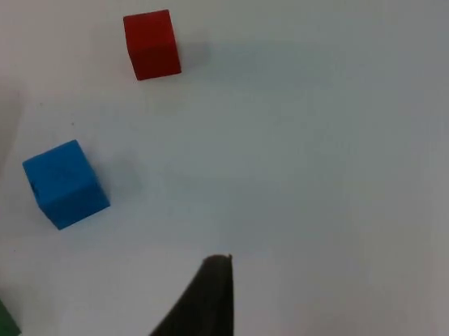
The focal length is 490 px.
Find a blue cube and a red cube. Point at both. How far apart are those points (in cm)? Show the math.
Blue cube: pixel (65, 185), depth ≈ 41.1 cm
Red cube: pixel (151, 44), depth ≈ 49.5 cm
Gap in the image plane ≈ 14.5 cm
Depth gap = 49.5 - 41.1 = 8.4 cm
Distance = √(gap in the image plane² + depth gap²) = √(14.5² + 8.4²) = 16.8 cm
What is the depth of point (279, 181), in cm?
46.3
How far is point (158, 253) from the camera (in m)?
0.428
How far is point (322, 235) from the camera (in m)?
0.435
